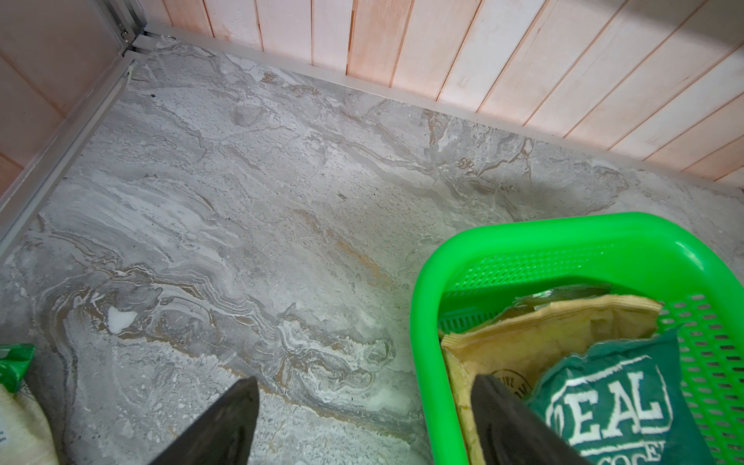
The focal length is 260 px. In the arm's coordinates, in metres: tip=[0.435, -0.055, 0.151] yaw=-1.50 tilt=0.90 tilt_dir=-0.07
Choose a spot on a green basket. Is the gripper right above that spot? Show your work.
Green basket: pixel (497, 264)
Where the gripper would land: (338, 371)
Gap right in the picture ≈ 0.112 m
Gap up in the picture ≈ 0.070 m
Picture right, in the arm's axes = (cos(yaw), sin(yaw)) = (cos(-1.50), sin(-1.50)) = (0.071, -0.997)
Picture up, in the arm's axes = (-sin(yaw), cos(yaw)) = (0.997, 0.071)
Move = gap right × picture right + gap up × picture up = 0.112 × (0.071, -0.997) + 0.070 × (0.997, 0.071) = (0.078, -0.107) m
New position = tip + move = (0.435, -0.055) + (0.078, -0.107) = (0.513, -0.162) m
Distance to move = √(0.078² + (-0.107)²) = 0.132 m
Lined up (within 0.02 m)? 0.132 ≥ 0.02, so no
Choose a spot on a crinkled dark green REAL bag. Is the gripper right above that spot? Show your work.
Crinkled dark green REAL bag: pixel (608, 398)
Where the gripper would land: (338, 371)
Gap right in the picture ≈ 0.179 m
Gap up in the picture ≈ -0.015 m
Picture right, in the arm's axes = (cos(yaw), sin(yaw)) = (cos(-1.50), sin(-1.50)) = (0.071, -0.997)
Picture up, in the arm's axes = (-sin(yaw), cos(yaw)) = (0.997, 0.071)
Move = gap right × picture right + gap up × picture up = 0.179 × (0.071, -0.997) + (-0.015) × (0.997, 0.071) = (-0.002, -0.180) m
New position = tip + move = (0.435, -0.055) + (-0.002, -0.180) = (0.433, -0.235) m
Distance to move = √((-0.002)² + (-0.180)²) = 0.180 m
Lined up (within 0.02 m)? 0.180 ≥ 0.02, so no
